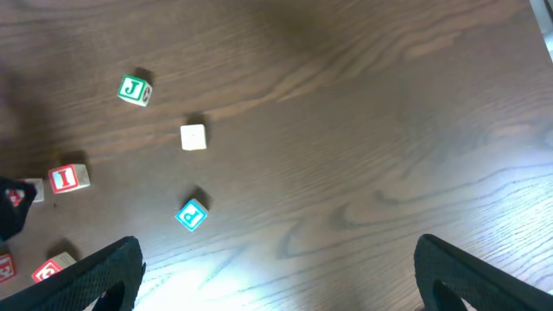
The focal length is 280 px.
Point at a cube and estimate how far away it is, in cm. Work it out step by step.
Location: (193, 214)
Endpoints: (183, 224), (202, 205)
Span in pixels = √((202 − 183)² + (224 − 205)²) = 27 px
Physical span ≈ 3.4 cm
Distance = focal length × physical span / span in pixels = 280 × 3.4 / 27 = 35.3 cm
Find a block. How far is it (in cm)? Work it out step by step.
Location: (135, 89)
Endpoints: (131, 103), (139, 79)
Span in pixels = √((139 − 131)² + (103 − 79)²) = 25 px
Physical span ≈ 3.3 cm
Distance = focal length × physical span / span in pixels = 280 × 3.3 / 25 = 37.0 cm
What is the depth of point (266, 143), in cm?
41.9
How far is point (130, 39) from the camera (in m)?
0.400
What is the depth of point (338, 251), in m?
0.425
